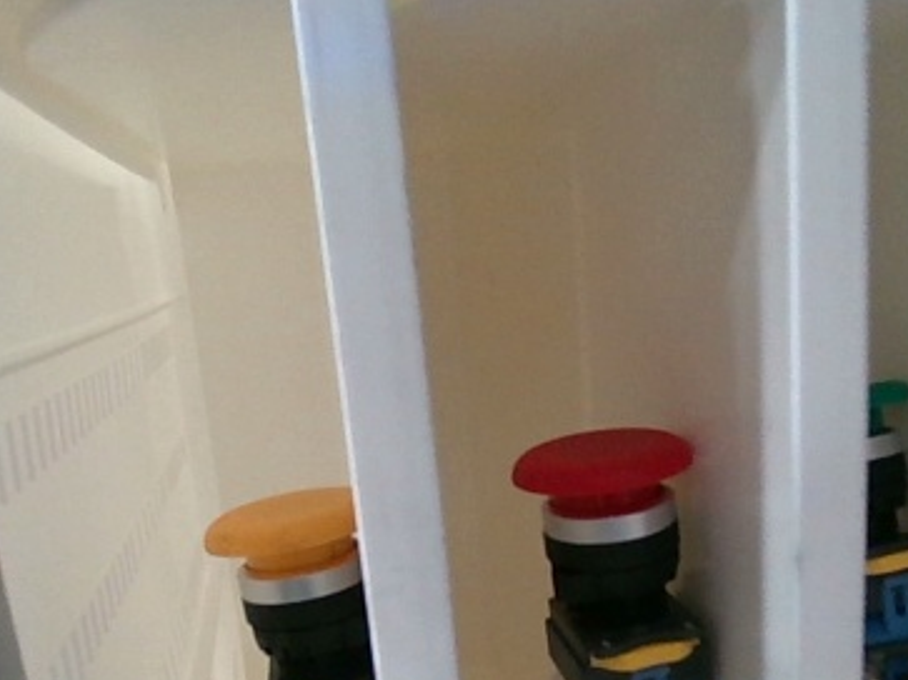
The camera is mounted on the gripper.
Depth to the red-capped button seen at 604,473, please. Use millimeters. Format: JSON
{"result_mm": 201}
